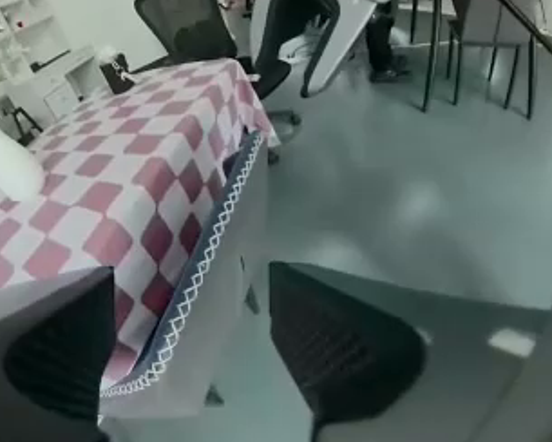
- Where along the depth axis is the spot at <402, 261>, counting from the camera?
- 42.3 inches
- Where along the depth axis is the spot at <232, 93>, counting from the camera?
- 26.5 inches
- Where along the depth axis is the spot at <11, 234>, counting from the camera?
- 13.9 inches
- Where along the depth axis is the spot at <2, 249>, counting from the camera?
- 13.1 inches
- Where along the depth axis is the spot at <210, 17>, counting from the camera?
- 49.2 inches
